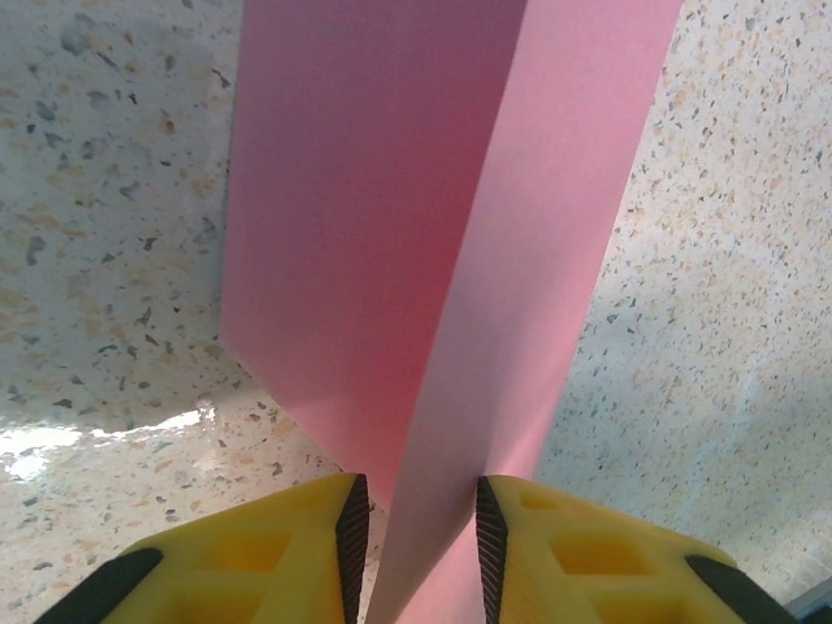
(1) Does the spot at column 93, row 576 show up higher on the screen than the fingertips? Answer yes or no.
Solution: no
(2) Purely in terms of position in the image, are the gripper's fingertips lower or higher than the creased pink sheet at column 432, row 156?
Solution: lower
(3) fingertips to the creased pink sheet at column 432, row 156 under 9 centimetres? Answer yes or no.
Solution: yes
